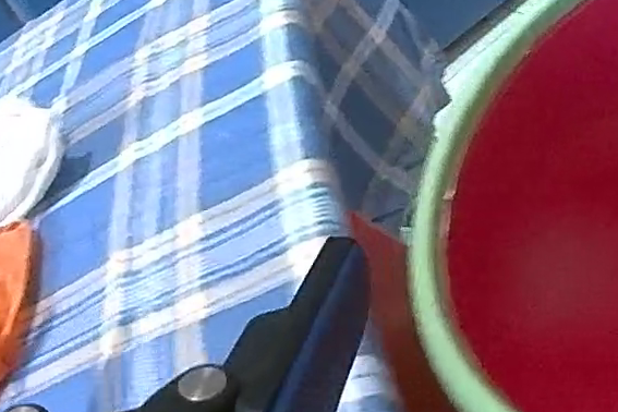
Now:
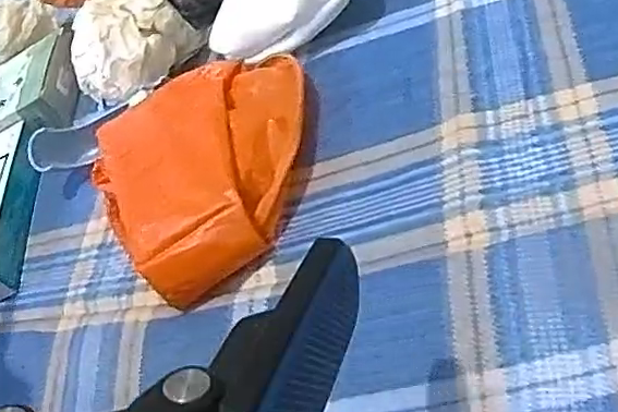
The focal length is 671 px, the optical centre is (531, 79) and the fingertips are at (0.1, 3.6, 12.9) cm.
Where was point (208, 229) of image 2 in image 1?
out of view
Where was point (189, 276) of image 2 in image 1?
out of view
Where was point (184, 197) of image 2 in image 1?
out of view
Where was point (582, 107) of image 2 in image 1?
[191, 234]
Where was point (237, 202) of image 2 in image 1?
out of view
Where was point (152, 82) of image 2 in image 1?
out of view
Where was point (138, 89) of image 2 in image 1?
out of view
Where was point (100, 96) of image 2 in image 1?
out of view
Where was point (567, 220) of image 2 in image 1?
[168, 329]
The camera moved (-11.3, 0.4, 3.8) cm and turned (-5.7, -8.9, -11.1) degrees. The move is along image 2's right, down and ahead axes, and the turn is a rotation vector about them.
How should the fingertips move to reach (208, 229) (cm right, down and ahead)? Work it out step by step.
In image 1: out of view, so can't triangulate
Depth ≈ 18.0 cm
Right of the camera ≈ -9.6 cm
Down from the camera ≈ 4.5 cm
Offset = (right, down, depth) − fingertips = (-9.6, 4.5, 18.0) − (0.1, 3.6, 12.9) = (-9.7, 0.9, 5.1) cm
Between the fingers? no
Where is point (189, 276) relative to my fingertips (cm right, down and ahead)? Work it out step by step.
In image 1: out of view, so can't triangulate
Depth ≈ 17.6 cm
Right of the camera ≈ -10.3 cm
Down from the camera ≈ 5.9 cm
Offset = (right, down, depth) − fingertips = (-10.3, 5.9, 17.6) − (0.1, 3.6, 12.9) = (-10.4, 2.3, 4.7) cm
Between the fingers? no
